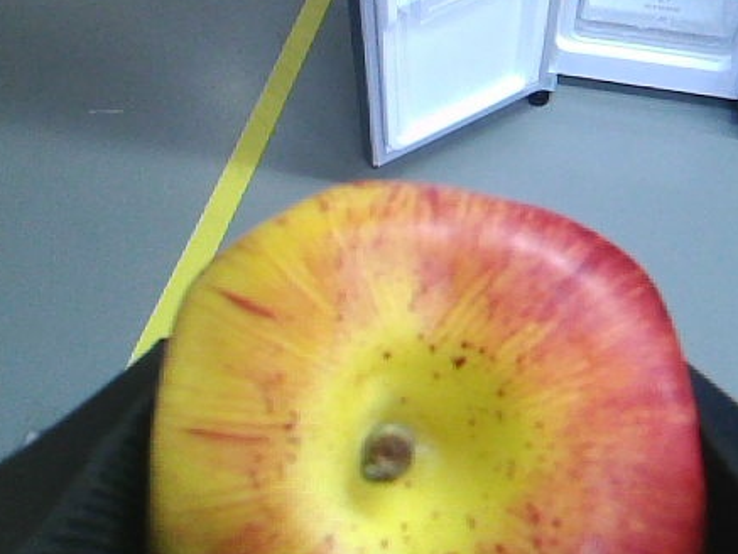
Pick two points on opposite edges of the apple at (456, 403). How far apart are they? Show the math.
Physical span ~ 5.9 cm
Edges: (157, 403), (694, 403)
Span in pixels = 694 - 157 = 537 px
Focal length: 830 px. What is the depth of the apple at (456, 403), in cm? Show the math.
Depth = focal length * physical span / span in pixels = 830 * 5.9 / 537 = 9.1 cm
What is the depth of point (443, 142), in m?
1.58
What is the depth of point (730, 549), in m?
0.09
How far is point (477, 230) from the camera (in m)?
0.10
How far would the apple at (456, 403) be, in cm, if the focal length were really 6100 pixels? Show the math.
Depth = focal length * physical span / span in pixels = 6100 * 5.9 / 537 = 67.0 cm
